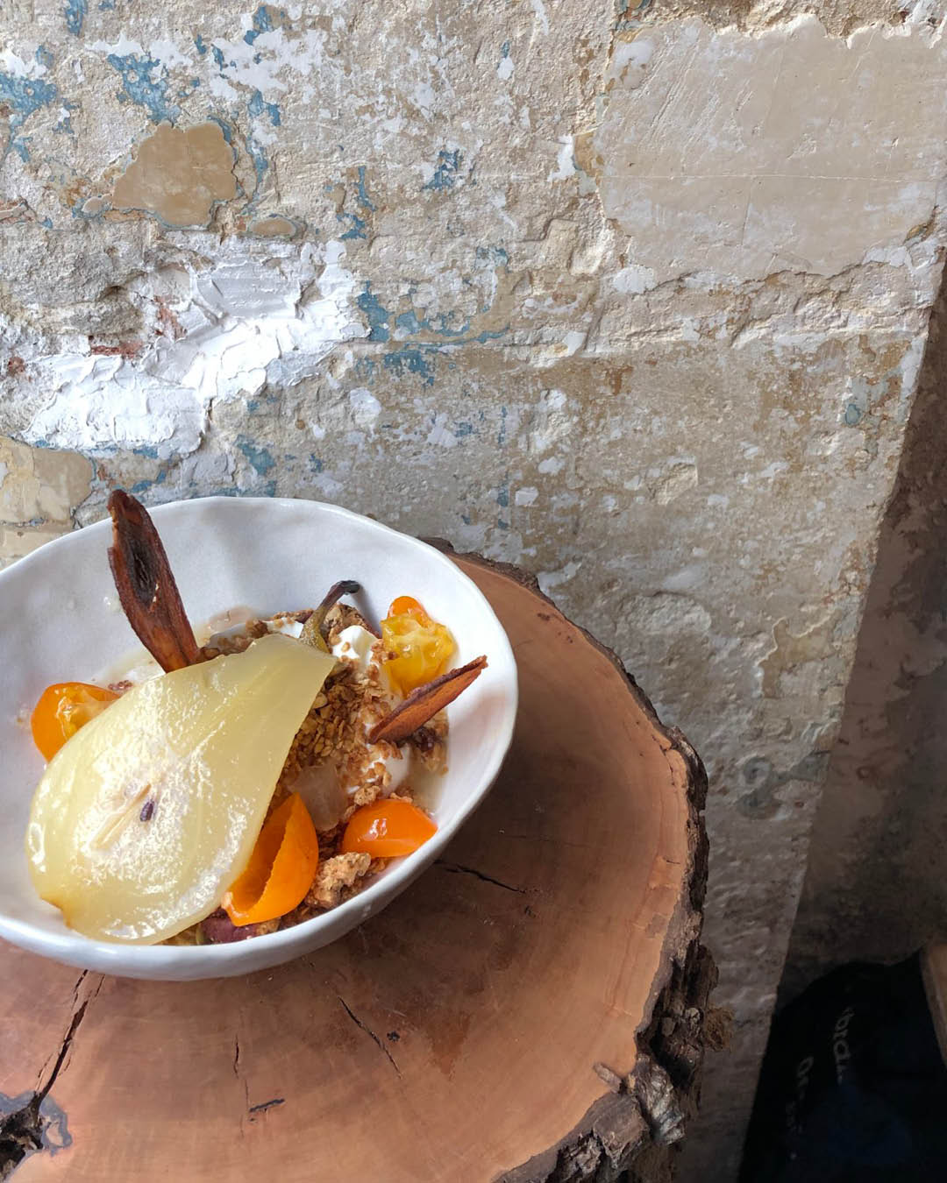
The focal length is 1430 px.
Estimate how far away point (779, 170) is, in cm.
44.4
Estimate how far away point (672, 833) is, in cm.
38.9
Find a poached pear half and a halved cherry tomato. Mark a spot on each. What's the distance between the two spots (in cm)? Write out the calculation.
Poached pear half: at (168, 793), depth ≈ 33.7 cm
Halved cherry tomato: at (276, 866), depth ≈ 33.9 cm
Gap in the image plane ≈ 3.1 cm
Depth gap = 33.9 - 33.7 = 0.2 cm
Total distance = √(gap in the image plane² + depth gap²) = √(3.1² + 0.2²) = 3.1 cm
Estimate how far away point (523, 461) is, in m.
0.494
